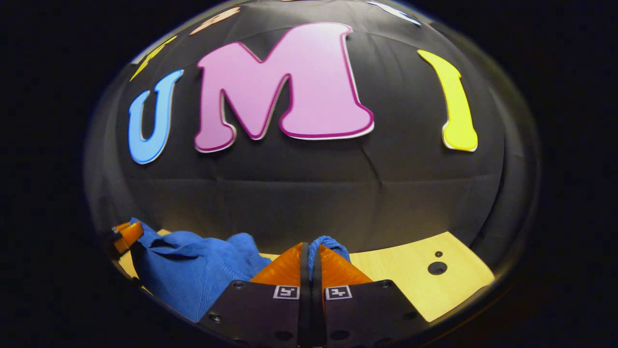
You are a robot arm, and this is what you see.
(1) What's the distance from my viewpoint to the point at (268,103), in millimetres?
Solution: 210 mm from the camera.
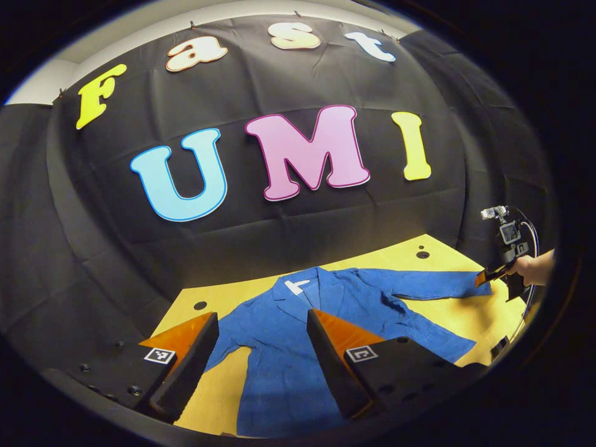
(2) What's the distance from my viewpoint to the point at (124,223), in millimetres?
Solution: 562 mm from the camera.
